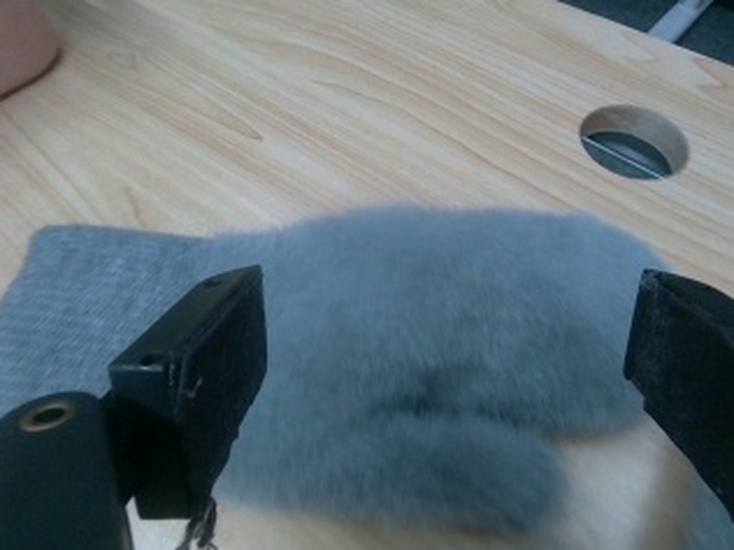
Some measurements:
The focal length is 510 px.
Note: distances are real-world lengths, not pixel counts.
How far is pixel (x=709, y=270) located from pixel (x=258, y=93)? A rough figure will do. about 0.22 meters
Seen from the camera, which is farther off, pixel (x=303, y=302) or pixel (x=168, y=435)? pixel (x=303, y=302)
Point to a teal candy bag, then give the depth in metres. teal candy bag not visible
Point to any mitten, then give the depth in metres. (x=428, y=346), 0.15 meters
